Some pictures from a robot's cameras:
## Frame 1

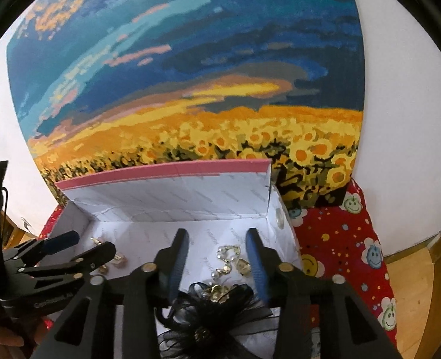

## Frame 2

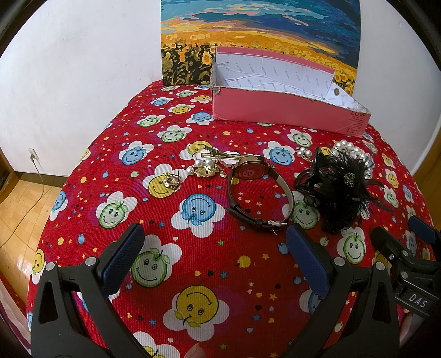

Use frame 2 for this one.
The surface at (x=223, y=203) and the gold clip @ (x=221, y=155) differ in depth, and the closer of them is the surface at (x=223, y=203).
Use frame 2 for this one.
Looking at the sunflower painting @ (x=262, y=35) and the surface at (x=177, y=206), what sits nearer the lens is the surface at (x=177, y=206).
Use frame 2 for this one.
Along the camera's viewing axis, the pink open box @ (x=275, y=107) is 20 centimeters out.
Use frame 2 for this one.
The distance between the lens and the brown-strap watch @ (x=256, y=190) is 15 centimeters.
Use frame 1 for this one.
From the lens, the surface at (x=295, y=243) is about 12 centimeters away.
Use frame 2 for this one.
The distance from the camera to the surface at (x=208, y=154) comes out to 17 centimeters.
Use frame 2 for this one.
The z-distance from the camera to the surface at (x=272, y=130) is 21 centimeters.
